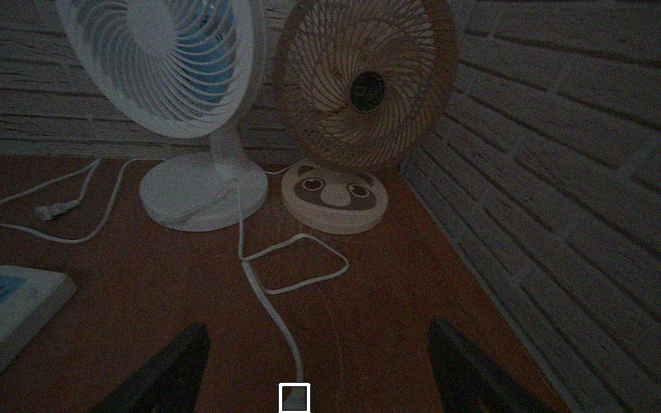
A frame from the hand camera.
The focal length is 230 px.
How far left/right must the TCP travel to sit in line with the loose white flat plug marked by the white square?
1.1 in to the left

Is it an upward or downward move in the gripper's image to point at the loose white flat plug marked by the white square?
down

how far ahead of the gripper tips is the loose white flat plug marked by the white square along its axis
2.2 in

